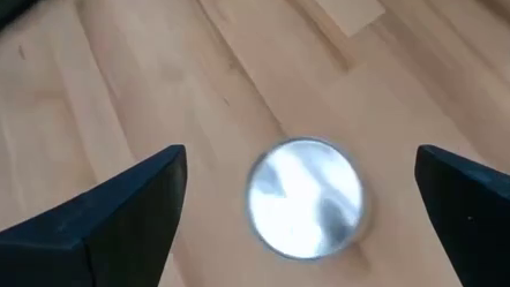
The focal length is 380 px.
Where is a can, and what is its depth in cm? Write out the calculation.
Pixel: (305, 196)
Edge pixels: (305, 138), (305, 258)
Apparent size = 258 - 138 = 120 px
Real size: about 6.4 cm
Depth = focal length * real size / apparent size = 380 * 6.4 / 120 = 20.3 cm
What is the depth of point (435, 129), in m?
0.29
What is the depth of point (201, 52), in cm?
38.0
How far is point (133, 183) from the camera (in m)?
0.08
